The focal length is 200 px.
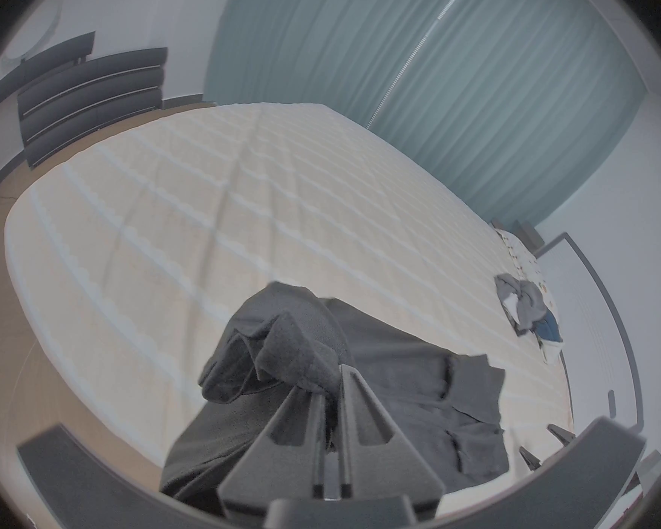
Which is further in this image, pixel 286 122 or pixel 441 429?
pixel 286 122

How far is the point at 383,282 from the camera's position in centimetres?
30.7

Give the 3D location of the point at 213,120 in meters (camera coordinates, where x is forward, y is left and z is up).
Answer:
(0.385, 0.296, 0.371)

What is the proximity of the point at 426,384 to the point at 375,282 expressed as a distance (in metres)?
0.17

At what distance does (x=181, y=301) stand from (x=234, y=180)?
0.716 ft

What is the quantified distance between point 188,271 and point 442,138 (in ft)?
5.34

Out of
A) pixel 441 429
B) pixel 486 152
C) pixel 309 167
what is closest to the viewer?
pixel 441 429

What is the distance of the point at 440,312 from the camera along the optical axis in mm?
332

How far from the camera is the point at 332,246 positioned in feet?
0.99

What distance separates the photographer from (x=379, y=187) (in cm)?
52.5

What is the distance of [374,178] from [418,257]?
0.956 feet

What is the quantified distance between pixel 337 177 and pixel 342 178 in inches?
0.50

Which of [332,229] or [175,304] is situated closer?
[175,304]

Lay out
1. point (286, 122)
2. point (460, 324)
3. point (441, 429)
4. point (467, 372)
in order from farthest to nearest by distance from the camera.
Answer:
point (286, 122) > point (460, 324) > point (467, 372) > point (441, 429)

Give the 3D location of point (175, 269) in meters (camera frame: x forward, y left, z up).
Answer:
(0.171, 0.161, -0.004)

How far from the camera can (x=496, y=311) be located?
1.493 ft

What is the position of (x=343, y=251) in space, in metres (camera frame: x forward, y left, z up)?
(0.306, -0.021, 0.020)

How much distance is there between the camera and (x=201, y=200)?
9.35 inches

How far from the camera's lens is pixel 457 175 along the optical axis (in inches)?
49.81

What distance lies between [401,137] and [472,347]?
1.44 m

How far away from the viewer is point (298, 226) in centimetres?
29.3

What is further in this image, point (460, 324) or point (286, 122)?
point (286, 122)

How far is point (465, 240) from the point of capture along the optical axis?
0.64m
